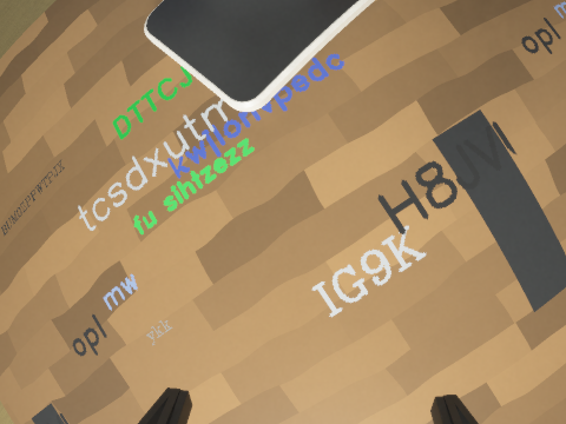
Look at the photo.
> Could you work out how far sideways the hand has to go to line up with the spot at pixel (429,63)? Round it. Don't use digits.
right: five centimetres
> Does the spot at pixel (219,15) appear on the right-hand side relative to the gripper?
no
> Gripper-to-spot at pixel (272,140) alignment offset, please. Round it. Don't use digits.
left: two centimetres / up: five centimetres
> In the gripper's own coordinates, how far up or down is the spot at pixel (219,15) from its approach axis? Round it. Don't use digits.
up: ten centimetres
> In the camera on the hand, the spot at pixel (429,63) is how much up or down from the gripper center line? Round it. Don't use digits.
up: eight centimetres
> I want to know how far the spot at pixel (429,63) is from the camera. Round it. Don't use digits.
thirteen centimetres
